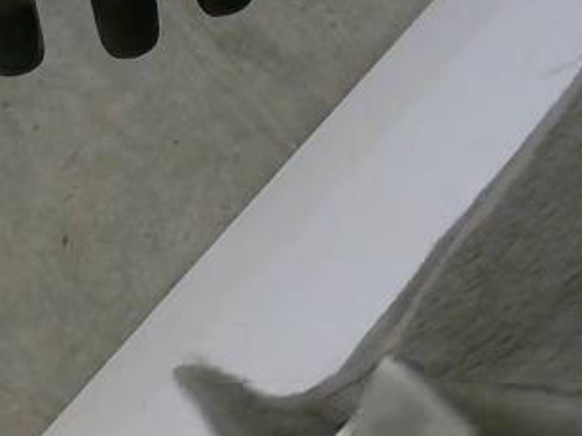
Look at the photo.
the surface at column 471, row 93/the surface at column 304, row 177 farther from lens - the surface at column 304, row 177
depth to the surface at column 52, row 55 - 628 mm
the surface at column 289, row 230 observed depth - 571 mm
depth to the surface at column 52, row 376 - 636 mm
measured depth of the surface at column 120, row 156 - 655 mm
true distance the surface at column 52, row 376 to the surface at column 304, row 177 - 281 mm
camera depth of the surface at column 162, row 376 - 533 mm
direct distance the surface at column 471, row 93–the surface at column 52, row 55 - 343 mm
